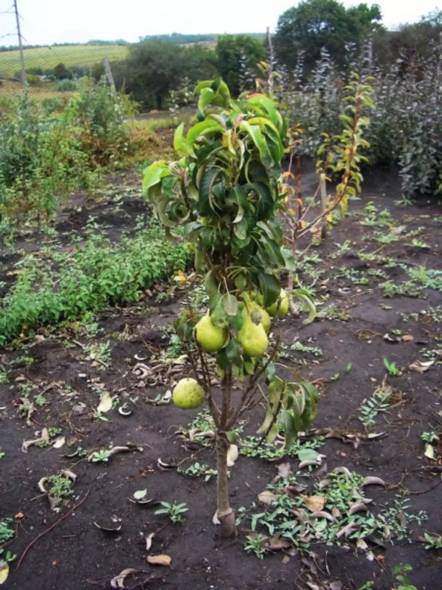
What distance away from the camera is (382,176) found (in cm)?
790

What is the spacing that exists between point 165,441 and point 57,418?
73 centimetres

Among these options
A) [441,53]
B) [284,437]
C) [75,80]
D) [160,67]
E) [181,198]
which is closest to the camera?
[181,198]

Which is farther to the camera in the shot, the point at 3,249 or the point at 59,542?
the point at 3,249

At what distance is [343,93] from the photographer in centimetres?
846

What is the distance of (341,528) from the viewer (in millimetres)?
2348

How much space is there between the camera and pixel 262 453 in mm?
2818

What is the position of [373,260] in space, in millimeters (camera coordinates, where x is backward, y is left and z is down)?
(-5238, -1499, -339)

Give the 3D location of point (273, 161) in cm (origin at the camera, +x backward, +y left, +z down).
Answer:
(-153, -15, -38)

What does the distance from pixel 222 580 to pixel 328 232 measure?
177 inches

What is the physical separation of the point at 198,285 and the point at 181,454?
216 centimetres

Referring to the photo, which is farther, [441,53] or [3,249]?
[441,53]

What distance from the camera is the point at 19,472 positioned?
2.84 meters

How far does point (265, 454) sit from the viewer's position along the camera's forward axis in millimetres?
2816

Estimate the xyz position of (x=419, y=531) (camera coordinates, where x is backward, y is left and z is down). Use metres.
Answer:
(-2.33, -0.87, 1.03)

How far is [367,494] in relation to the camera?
2.54 meters

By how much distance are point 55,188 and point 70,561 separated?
610 cm

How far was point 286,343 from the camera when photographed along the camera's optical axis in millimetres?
3881

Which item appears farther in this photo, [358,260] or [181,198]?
[358,260]

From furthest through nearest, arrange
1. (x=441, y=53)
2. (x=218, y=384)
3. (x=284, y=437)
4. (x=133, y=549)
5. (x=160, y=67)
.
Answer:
(x=160, y=67) → (x=441, y=53) → (x=218, y=384) → (x=284, y=437) → (x=133, y=549)

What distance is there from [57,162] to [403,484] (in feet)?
21.0

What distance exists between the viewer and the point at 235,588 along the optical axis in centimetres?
211

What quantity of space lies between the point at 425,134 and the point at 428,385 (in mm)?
4582
